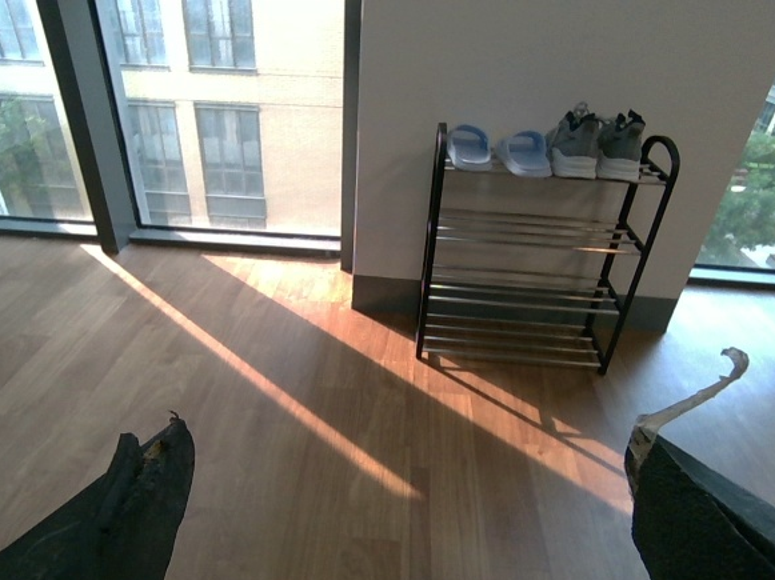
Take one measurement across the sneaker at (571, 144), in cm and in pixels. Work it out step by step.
Physical span ≈ 13.1 cm
Edges: (570, 176), (573, 110)
Span in pixels = √((573 − 570)² + (176 − 110)²) = 66 px
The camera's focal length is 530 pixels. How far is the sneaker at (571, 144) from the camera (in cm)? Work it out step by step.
Distance = focal length × physical span ÷ span in pixels = 530 × 13.1 ÷ 66 = 105.2 cm
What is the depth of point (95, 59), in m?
1.593
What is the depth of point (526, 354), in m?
1.321
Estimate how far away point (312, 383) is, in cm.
122.1
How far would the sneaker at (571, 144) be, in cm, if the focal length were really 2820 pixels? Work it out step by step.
Distance = focal length × physical span ÷ span in pixels = 2820 × 13.1 ÷ 66 = 559.7 cm
